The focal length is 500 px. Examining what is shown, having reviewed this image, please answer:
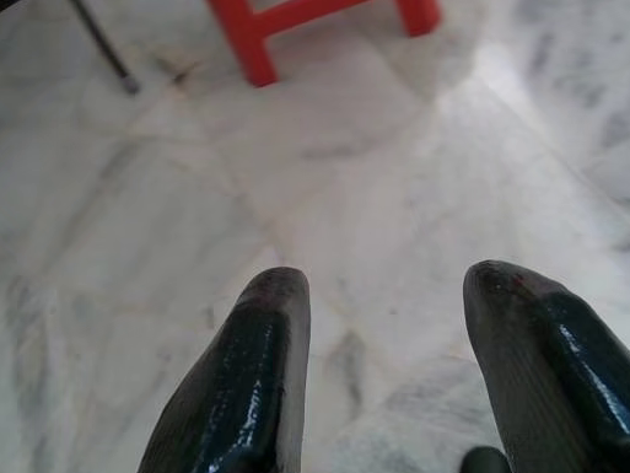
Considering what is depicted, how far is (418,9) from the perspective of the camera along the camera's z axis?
80.4 cm

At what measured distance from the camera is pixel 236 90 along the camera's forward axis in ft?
3.032

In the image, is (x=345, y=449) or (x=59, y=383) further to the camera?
(x=59, y=383)

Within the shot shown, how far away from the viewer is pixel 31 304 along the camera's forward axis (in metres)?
0.935

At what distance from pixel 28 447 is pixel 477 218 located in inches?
33.22

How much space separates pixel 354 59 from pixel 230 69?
23.7 cm

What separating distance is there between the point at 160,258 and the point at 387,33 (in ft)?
1.818

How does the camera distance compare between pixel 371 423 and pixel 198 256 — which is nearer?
pixel 371 423

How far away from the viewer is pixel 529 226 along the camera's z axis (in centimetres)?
69.7

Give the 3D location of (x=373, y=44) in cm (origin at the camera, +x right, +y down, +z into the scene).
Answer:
(10.2, -33.2, 86.8)

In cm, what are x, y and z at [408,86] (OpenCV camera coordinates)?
(15.6, -25.0, 83.3)

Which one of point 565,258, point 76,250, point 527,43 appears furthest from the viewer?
point 76,250

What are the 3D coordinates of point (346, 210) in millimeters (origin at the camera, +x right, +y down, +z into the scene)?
(51, -41, 804)

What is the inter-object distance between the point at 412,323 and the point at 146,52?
748 mm

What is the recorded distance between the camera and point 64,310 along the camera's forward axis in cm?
90.8

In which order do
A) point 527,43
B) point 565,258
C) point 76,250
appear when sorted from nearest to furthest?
point 565,258 → point 527,43 → point 76,250

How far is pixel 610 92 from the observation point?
738 millimetres

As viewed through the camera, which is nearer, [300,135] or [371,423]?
[371,423]

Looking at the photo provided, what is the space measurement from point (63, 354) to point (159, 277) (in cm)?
22.5

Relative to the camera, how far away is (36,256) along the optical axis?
37.81 inches

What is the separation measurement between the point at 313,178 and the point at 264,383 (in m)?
0.784

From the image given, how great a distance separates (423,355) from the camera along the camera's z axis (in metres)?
0.683

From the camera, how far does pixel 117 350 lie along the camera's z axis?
2.810 ft
